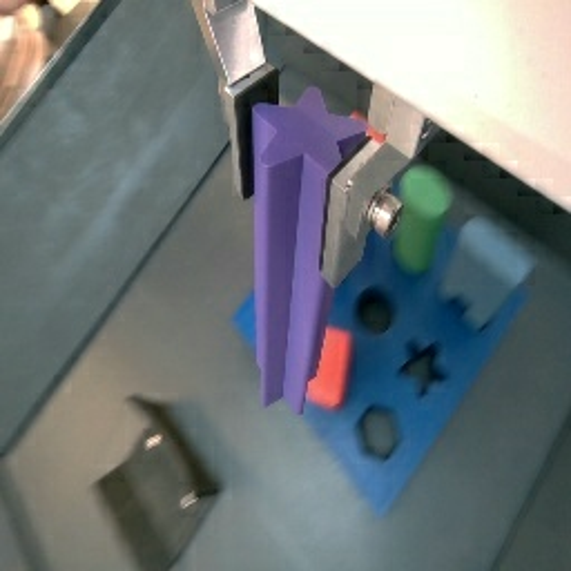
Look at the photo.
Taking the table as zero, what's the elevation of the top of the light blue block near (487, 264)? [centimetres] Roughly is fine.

15 centimetres

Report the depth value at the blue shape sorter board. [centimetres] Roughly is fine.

37 centimetres

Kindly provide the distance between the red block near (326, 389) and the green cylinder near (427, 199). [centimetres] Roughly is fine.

16 centimetres

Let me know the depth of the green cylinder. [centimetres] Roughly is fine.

30 centimetres

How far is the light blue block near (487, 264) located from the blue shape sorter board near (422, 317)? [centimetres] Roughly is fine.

10 centimetres

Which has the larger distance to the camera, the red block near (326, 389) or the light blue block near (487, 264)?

The red block

